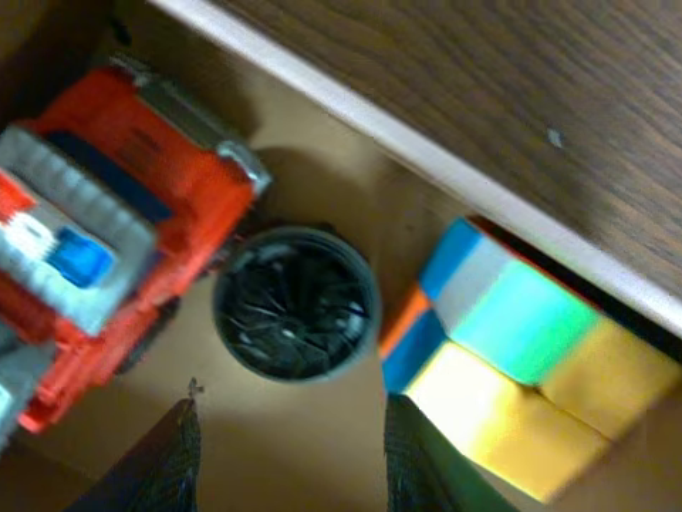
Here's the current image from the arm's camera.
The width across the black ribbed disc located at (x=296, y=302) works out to 5 cm.
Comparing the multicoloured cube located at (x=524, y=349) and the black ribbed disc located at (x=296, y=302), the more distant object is the black ribbed disc.
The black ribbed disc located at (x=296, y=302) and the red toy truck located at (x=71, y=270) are 7 cm apart.
